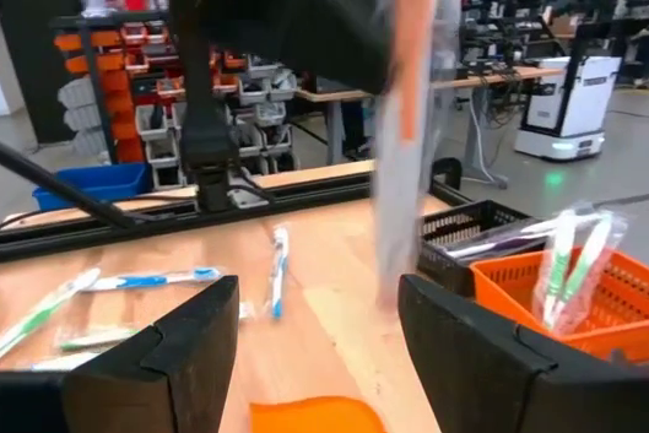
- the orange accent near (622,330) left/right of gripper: right
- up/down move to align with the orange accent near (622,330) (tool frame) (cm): down: 13
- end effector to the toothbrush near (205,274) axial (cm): 34
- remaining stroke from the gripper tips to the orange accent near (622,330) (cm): 15
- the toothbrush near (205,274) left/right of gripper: left
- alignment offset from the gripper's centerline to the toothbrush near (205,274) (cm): left: 10, down: 17
